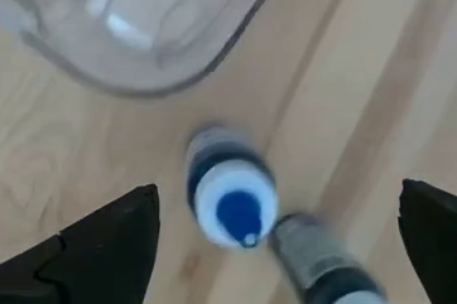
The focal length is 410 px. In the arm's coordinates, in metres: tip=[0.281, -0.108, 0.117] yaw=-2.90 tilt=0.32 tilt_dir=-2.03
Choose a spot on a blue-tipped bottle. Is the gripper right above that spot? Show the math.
Blue-tipped bottle: at (230, 179)
Spot straight below the gripper: (244, 164)
Offset right in the image ≈ -0.006 m
Offset up in the image ≈ -0.004 m
Image right, in the arm's axes = (cos(yaw), sin(yaw)) = (cos(-2.90), sin(-2.90)) = (-0.971, -0.239)
Image up, in the arm's axes = (-sin(yaw), cos(yaw)) = (0.239, -0.971)
Move = offset right · image right + offset up · image up = -0.006 · (-0.971, -0.239) + (-0.004) · (0.239, -0.971) = (0.005, 0.005) m
Target = tip + move = (0.281, -0.108) + (0.005, 0.005) = (0.286, -0.103) m
Distance to move = √(0.005² + 0.005²) = 0.007 m
Lined up (within 0.02 m)? 0.007 < 0.02, so yes
